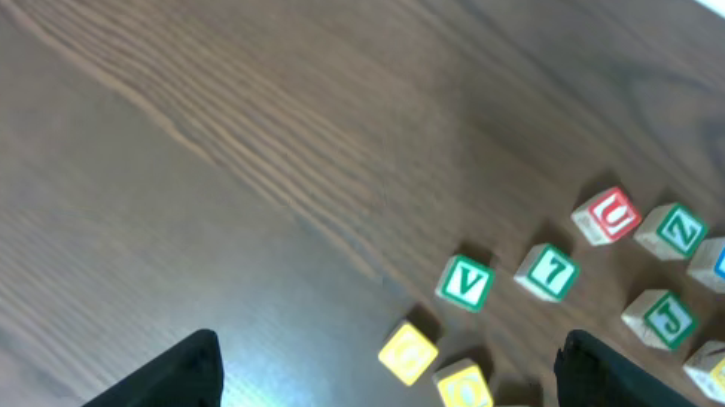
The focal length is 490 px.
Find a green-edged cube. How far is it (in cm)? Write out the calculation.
Pixel: (466, 279)
Edges: (456, 305), (476, 261)
Size in the image = √((476 − 456)² + (305 − 261)²) = 48 px
Actual size ≈ 3.3 cm
Depth = focal length × actual size / size in the image = 490 × 3.3 / 48 = 33.7 cm
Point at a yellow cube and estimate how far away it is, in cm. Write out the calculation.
Pixel: (407, 354)
Edges: (390, 337), (425, 370)
Size in the image = √((425 − 390)² + (370 − 337)²) = 48 px
Actual size ≈ 3.2 cm
Depth = focal length × actual size / size in the image = 490 × 3.2 / 48 = 32.7 cm
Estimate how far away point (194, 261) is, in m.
0.364
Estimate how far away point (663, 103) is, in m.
0.395
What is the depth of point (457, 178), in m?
0.380
